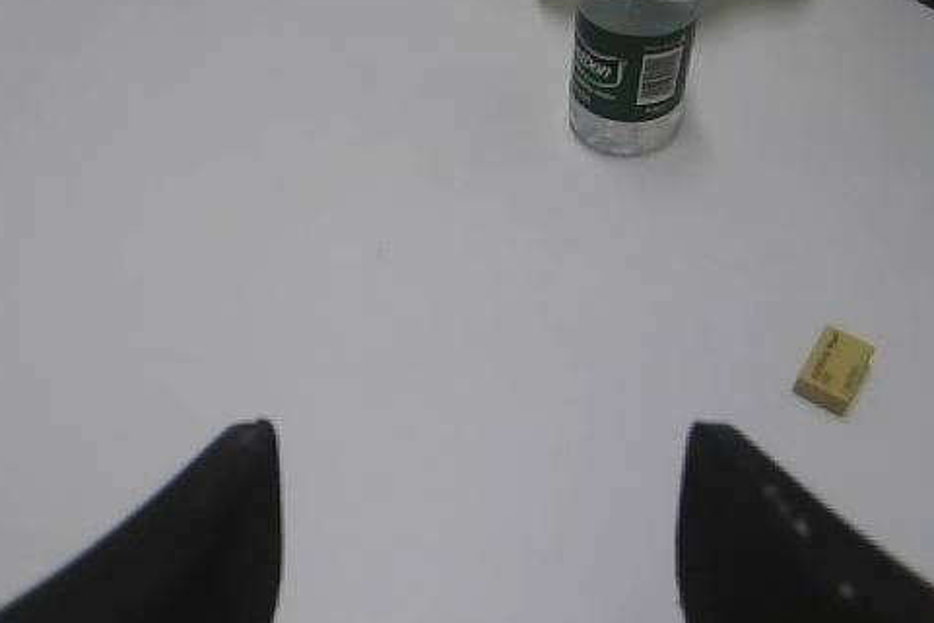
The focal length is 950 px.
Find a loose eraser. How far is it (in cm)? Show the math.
Pixel: (833, 367)
Edge pixels: (817, 404), (852, 334)
Apparent size = sqrt((852 - 817)^2 + (404 - 334)^2) = 78 px
Physical size ≈ 3.4 cm
Distance from the camera = focal length * physical size / apparent size = 950 * 3.4 / 78 = 41.4 cm
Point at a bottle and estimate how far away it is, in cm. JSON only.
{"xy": [633, 45], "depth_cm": 44.0}
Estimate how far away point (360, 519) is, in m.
0.363
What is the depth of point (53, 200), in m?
0.479
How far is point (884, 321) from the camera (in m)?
0.419
